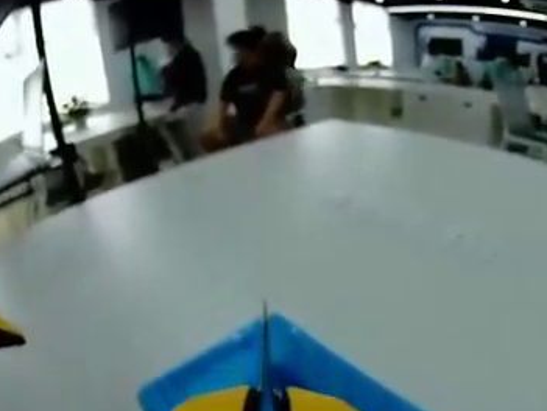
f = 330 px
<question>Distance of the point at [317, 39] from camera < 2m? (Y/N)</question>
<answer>N</answer>
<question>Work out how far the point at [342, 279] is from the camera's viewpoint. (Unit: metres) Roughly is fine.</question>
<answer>0.36m.</answer>
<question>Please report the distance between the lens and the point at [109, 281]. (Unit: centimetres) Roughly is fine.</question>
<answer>Estimated at 39cm.</answer>
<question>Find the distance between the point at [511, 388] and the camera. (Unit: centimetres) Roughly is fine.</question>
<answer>Its depth is about 19cm.</answer>
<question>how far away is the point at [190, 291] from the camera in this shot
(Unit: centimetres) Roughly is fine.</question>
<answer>I'd estimate 36cm.</answer>
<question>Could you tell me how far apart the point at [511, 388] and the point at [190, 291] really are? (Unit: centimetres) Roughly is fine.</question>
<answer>Roughly 35cm.</answer>
